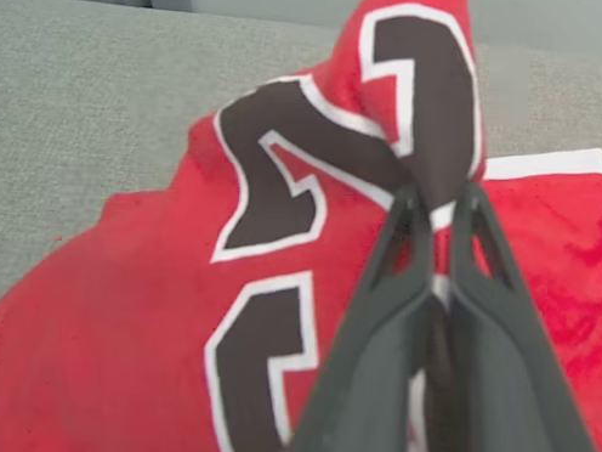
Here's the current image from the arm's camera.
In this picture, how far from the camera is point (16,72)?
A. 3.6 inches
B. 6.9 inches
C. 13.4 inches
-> C. 13.4 inches
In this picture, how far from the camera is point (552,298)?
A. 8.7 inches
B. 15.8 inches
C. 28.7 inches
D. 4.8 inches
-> A. 8.7 inches
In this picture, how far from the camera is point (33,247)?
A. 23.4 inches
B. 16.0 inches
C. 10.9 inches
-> C. 10.9 inches
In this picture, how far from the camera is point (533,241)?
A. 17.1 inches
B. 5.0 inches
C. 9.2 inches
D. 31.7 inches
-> C. 9.2 inches
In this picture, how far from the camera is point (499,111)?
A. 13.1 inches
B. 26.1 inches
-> A. 13.1 inches
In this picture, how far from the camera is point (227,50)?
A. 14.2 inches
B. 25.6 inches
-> A. 14.2 inches
